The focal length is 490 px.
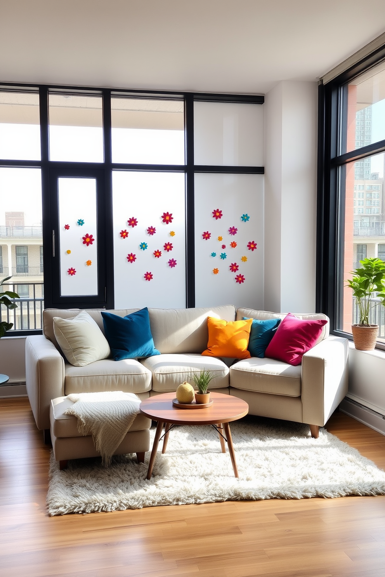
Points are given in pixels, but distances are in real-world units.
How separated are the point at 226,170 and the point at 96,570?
3.92 m

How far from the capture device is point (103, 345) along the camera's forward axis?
3.98 m

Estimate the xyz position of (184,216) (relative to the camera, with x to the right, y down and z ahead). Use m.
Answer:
(-0.09, -0.75, 5.03)

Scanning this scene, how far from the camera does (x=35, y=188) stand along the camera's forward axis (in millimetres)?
4754

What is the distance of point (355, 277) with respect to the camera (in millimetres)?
3918

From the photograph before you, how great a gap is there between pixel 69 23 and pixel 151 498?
3196 millimetres

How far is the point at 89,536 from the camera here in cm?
230

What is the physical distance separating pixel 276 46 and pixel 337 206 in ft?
5.18

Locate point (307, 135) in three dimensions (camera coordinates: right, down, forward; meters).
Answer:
(1.12, -1.50, 4.76)

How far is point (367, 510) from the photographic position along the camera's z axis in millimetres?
2535

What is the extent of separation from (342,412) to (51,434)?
247 cm

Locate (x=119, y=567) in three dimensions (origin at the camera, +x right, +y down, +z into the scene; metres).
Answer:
(-0.31, 1.18, 2.04)

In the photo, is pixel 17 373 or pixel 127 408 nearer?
pixel 127 408

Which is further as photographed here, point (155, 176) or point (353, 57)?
point (155, 176)

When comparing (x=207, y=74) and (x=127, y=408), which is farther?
(x=207, y=74)

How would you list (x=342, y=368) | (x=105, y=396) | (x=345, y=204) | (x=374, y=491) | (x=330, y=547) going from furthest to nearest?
(x=345, y=204) → (x=342, y=368) → (x=105, y=396) → (x=374, y=491) → (x=330, y=547)

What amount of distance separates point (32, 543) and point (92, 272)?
2.93 metres

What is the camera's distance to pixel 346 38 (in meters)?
3.74

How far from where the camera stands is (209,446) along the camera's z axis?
335cm

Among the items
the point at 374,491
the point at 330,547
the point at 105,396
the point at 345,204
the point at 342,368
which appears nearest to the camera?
the point at 330,547

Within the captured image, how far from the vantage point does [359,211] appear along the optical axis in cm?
426

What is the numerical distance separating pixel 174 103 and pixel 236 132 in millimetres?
706

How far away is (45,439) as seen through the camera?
11.3ft
